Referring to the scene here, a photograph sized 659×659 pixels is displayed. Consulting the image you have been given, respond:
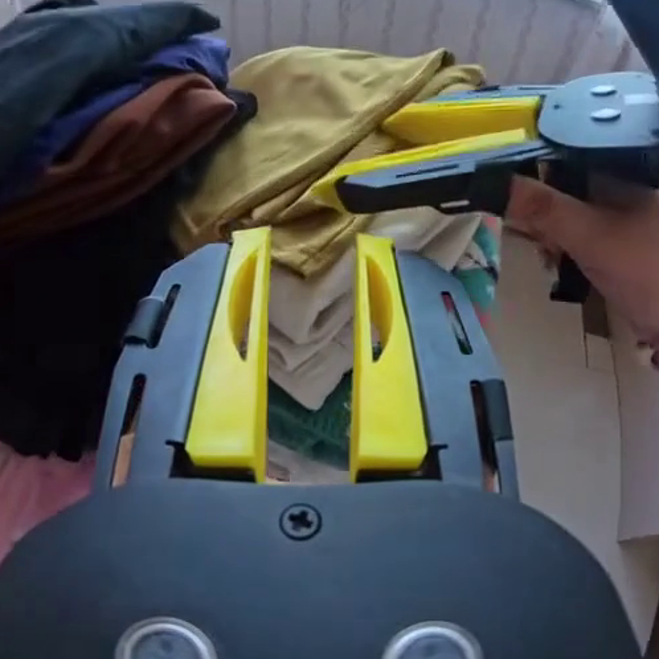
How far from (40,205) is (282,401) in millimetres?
234

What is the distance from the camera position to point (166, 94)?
0.203m

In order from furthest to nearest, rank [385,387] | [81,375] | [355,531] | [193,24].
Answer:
[81,375], [193,24], [385,387], [355,531]

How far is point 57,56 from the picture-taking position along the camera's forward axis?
5.81 inches

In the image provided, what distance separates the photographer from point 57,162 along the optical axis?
0.564 feet

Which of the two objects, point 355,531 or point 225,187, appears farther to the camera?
point 225,187

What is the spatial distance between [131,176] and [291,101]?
175mm

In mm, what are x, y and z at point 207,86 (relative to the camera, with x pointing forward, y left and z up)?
(230, 95, 179)

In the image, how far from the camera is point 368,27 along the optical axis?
946 mm

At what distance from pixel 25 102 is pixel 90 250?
124mm

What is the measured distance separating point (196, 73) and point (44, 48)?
4.55 inches

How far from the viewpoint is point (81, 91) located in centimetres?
16.5

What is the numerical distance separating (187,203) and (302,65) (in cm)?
18.7

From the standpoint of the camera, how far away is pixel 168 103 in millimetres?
211

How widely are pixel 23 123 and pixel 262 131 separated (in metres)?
0.203

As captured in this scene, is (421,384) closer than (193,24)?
Yes

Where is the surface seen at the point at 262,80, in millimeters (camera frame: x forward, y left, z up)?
(318, 70, 252)

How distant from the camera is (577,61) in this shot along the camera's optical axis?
2.672 ft

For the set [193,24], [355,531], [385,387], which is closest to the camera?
[355,531]

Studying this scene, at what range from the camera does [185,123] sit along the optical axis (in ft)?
0.739

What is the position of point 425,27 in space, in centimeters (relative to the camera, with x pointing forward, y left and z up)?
(89.6, -32.7, 94.1)

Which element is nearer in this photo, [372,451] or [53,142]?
[372,451]

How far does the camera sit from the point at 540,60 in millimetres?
868
